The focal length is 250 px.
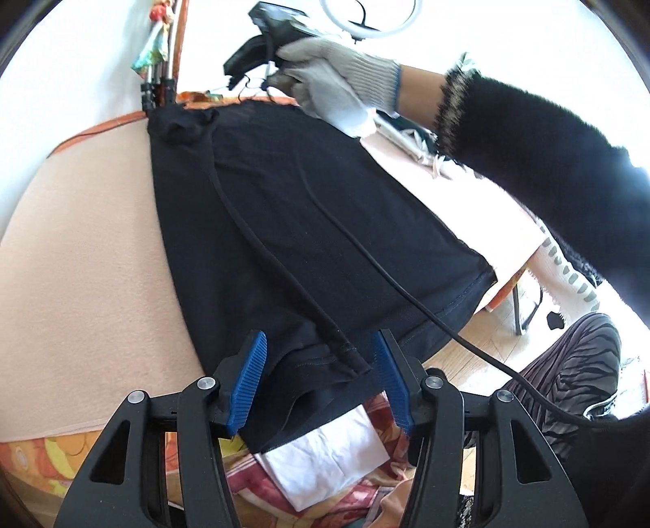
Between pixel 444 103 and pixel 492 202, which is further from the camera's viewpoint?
pixel 492 202

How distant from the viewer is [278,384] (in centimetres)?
13.1

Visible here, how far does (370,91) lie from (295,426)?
0.28m

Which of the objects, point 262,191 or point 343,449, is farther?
point 343,449

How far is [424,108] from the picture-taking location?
0.18m

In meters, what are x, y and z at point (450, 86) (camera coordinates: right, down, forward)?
(0.111, -0.154, 0.147)

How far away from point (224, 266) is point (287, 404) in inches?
4.40

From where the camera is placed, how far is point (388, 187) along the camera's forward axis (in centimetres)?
32.0

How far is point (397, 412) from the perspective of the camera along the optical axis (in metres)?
0.07

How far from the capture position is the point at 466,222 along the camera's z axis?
0.34 metres

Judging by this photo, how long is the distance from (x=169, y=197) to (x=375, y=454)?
570mm

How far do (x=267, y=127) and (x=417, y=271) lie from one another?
0.32 m

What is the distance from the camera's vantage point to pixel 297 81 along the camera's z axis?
0.22 meters

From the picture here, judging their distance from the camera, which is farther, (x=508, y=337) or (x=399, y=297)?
(x=508, y=337)

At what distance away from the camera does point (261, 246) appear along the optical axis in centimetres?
20.0

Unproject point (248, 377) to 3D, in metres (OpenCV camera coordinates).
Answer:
(-0.027, 0.041, 0.086)

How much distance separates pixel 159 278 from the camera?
168 millimetres

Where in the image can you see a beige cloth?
(94,260)

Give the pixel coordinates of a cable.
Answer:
(406, 293)
